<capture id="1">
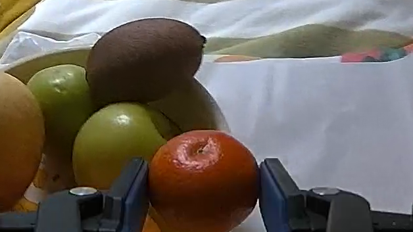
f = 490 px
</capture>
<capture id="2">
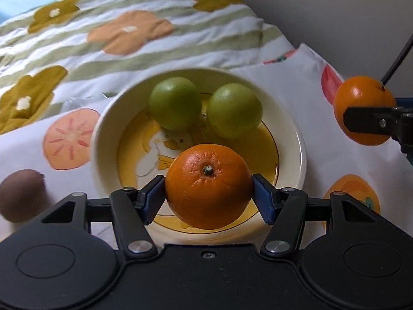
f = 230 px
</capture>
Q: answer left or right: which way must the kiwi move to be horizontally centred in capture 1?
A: Right.
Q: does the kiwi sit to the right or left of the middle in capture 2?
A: Left.
